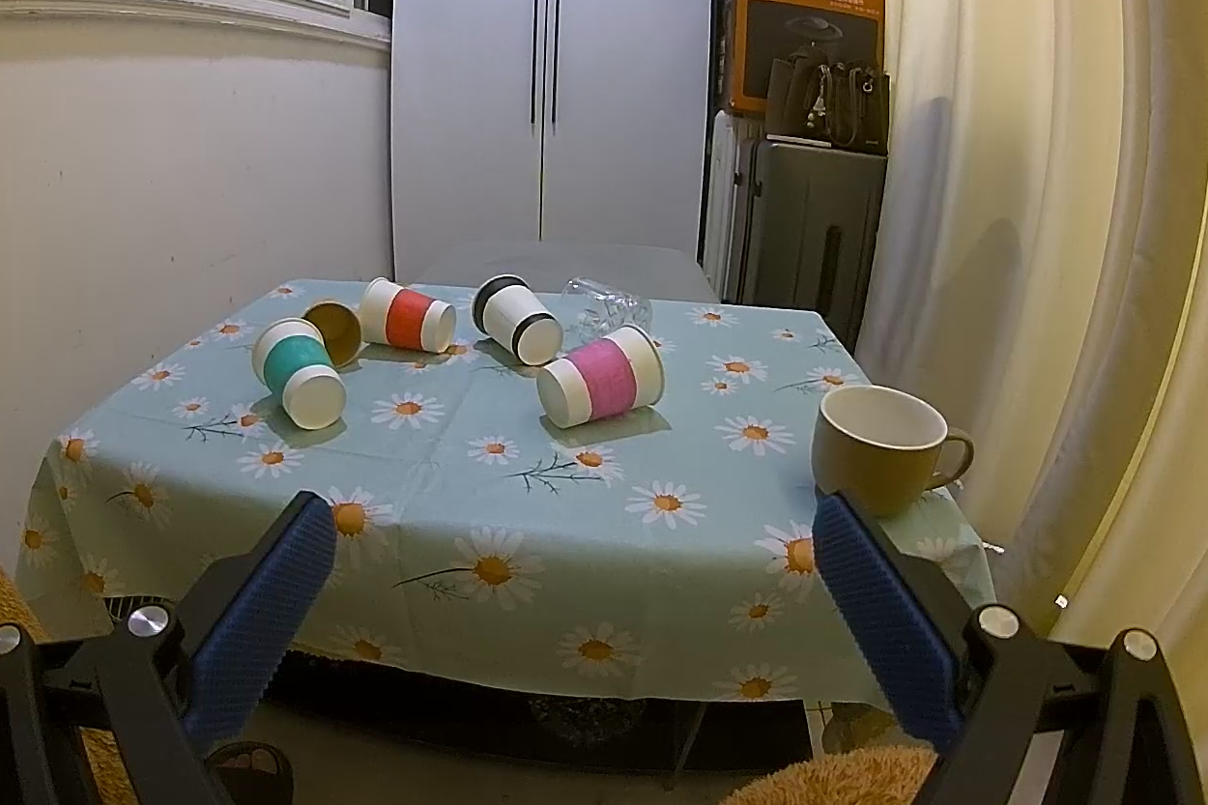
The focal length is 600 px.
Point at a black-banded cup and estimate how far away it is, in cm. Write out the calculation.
Position in the image: (516, 317)
Edge pixels: (498, 345), (538, 299)
Span in pixels = √((538 − 498)² + (345 − 299)²) = 61 px
Real span ≈ 6.2 cm
Distance from the camera = focal length × real span ÷ span in pixels = 600 × 6.2 ÷ 61 = 61.0 cm
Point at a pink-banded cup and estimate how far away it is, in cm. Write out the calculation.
Position in the image: (600, 378)
Edge pixels: (540, 397), (660, 359)
Span in pixels = √((660 − 540)² + (397 − 359)²) = 126 px
Real span ≈ 10.6 cm
Distance from the camera = focal length × real span ÷ span in pixels = 600 × 10.6 ÷ 126 = 50.5 cm
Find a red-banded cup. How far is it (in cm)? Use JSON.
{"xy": [407, 315], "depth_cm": 60.4}
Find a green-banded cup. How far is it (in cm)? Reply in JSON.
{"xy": [300, 367], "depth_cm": 45.7}
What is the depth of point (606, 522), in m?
0.379
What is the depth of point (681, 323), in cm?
74.0
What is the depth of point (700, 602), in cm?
35.3
